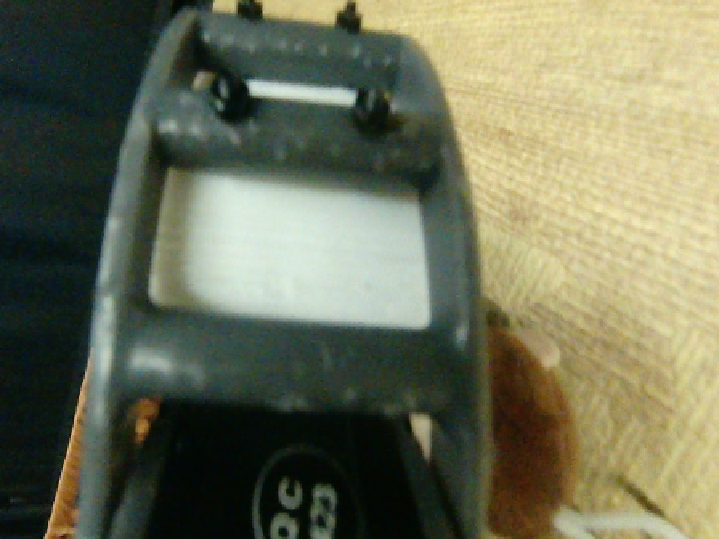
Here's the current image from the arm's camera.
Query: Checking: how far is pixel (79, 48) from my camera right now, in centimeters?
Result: 47.6cm
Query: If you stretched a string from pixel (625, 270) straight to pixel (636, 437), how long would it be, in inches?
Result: 1.3in
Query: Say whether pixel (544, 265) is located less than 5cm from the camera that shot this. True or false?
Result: false
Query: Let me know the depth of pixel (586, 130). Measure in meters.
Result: 0.123m
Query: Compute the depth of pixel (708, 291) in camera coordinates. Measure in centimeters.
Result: 10.2cm
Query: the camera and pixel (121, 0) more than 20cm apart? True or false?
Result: true
